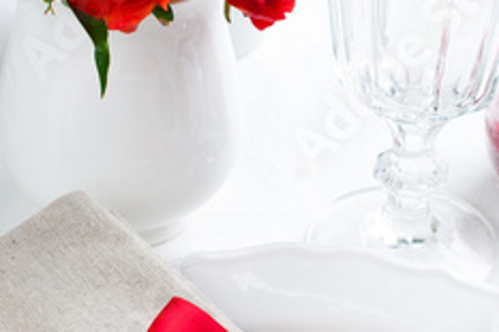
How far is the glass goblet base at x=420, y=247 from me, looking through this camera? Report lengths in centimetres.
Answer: 78.5 cm
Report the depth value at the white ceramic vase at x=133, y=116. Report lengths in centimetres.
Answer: 72.9 cm
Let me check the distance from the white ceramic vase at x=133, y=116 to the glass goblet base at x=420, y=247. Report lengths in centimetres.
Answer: 14.0 cm
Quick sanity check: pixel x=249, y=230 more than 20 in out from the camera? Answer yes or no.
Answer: Yes
